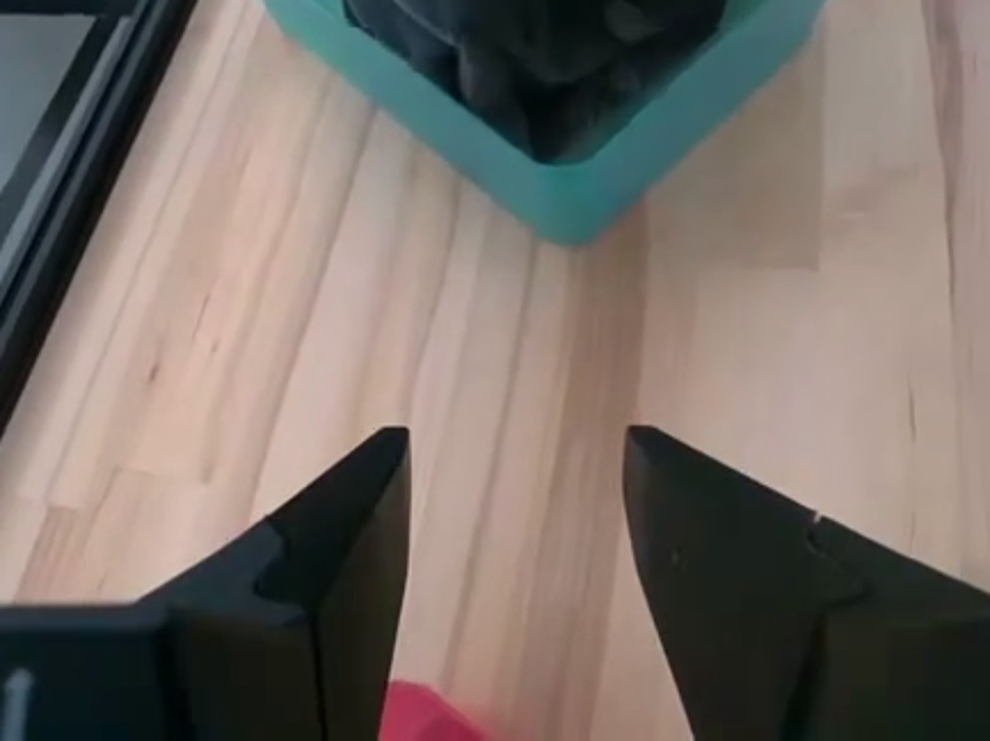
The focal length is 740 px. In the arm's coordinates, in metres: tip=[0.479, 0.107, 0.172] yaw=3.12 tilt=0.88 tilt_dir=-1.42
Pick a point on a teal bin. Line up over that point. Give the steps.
Teal bin: at (568, 200)
Where the gripper would land: (584, 631)
Offset right in the image ≈ 0.009 m (as if seen from straight overhead; perspective puts the point's pixel left of the landing spot)
Offset up in the image ≈ 0.146 m
Image right, in the arm's axes = (cos(yaw), sin(yaw)) = (cos(3.12), sin(3.12)) = (-1.000, 0.022)
Image up, in the arm's axes = (-sin(yaw), cos(yaw)) = (-0.022, -1.000)
Move = offset right * image right + offset up * image up = 0.009 * (-1.000, 0.022) + 0.146 * (-0.022, -1.000) = (-0.012, -0.146) m
Goal = tip + move = (0.479, 0.107) + (-0.012, -0.146) = (0.467, -0.039) m
Distance to move = sqrt((-0.012)^2 + (-0.146)^2) = 0.146 m
Lined up already (within 0.02 m)? 0.146 >= 0.02, so no
